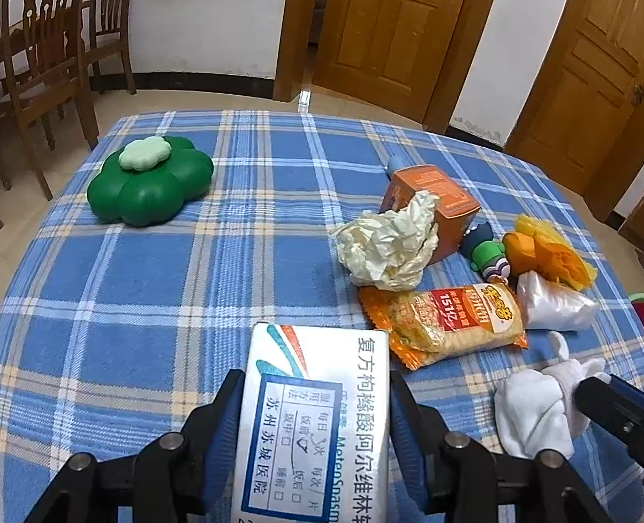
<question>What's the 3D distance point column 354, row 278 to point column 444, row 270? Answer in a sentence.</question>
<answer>distance from point column 354, row 278 to point column 444, row 270 is roughly 3.1 inches</answer>
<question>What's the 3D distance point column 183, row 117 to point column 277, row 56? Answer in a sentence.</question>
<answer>distance from point column 183, row 117 to point column 277, row 56 is roughly 62.6 inches</answer>
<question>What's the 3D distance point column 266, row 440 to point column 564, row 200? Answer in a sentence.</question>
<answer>distance from point column 266, row 440 to point column 564, row 200 is roughly 18.1 inches</answer>
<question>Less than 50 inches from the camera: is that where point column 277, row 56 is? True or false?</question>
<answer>False</answer>
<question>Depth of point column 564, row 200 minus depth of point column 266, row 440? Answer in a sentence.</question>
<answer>From the viewpoint, point column 564, row 200 is farther than point column 266, row 440 by approximately 10.4 inches.</answer>
